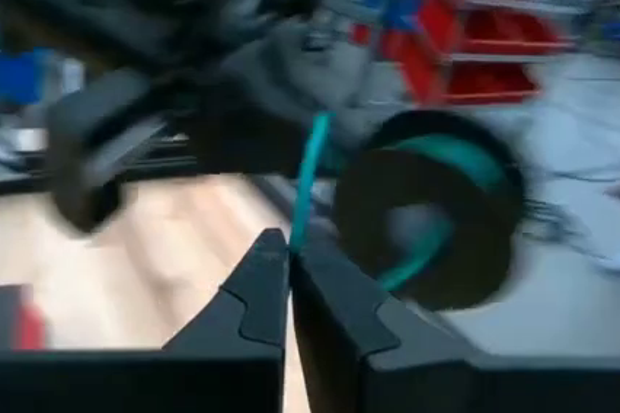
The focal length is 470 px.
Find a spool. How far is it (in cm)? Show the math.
Location: (435, 170)
Endpoints: (336, 188), (515, 227)
Apparent size = √((515 − 336)² + (227 − 188)²) = 183 px
True size ≈ 5.7 cm
Distance from the camera = focal length × true size ÷ apparent size = 470 × 5.7 ÷ 183 = 14.6 cm
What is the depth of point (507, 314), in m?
1.671
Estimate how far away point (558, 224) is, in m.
2.319
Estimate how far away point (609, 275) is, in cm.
199.0
